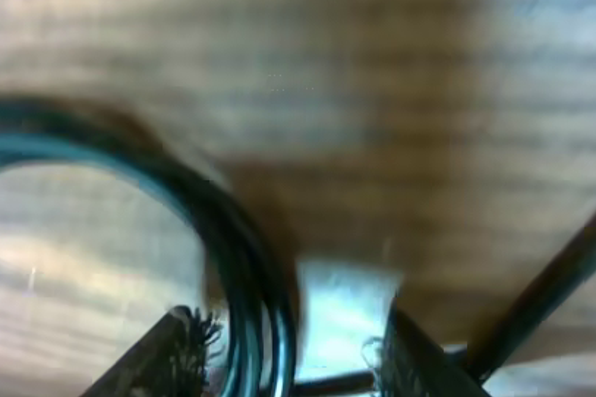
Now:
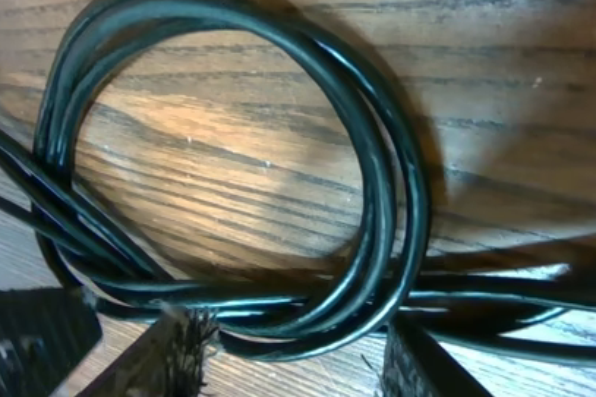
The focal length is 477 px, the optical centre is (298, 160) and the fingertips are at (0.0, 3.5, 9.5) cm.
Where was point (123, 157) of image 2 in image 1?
out of view
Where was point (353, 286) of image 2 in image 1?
out of view
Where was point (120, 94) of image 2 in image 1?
out of view
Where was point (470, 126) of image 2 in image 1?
[330, 277]
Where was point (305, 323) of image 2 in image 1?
out of view
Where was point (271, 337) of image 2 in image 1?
out of view
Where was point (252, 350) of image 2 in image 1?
out of view
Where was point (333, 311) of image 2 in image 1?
out of view
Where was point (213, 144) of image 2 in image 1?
[58, 287]
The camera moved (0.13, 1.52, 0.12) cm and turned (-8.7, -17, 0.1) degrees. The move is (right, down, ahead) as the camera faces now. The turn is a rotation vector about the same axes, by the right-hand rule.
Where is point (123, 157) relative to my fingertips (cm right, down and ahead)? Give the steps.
Same point in image 1: out of view, so can't triangulate
Depth ≈ 14.4 cm
Right of the camera = (x − centre x) × depth / focal length = (123 − 298) × 14.4 / 477 = -5.3 cm
Down from the camera = (y − centre y) × depth / focal length = (157 − 160) × 14.4 / 477 = -0.1 cm
Offset = (right, down, depth) − fingertips = (-5.3, -0.1, 14.4) − (0.0, 3.5, 9.5) = (-5.3, -3.6, 4.9) cm
Is that point where the fingertips would close? no
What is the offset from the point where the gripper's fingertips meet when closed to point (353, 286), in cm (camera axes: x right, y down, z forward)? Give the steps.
Same point in image 1: out of view, so can't triangulate
Depth ≈ 11.3 cm
Right of the camera = (x − centre x) × depth / focal length = (353 − 298) × 11.3 / 477 = 1.3 cm
Down from the camera = (y − centre y) × depth / focal length = (286 − 160) × 11.3 / 477 = 3.0 cm
Offset = (right, down, depth) − fingertips = (1.3, 3.0, 11.3) − (0.0, 3.5, 9.5) = (1.3, -0.5, 1.8) cm
Is that point where the fingertips would close? no
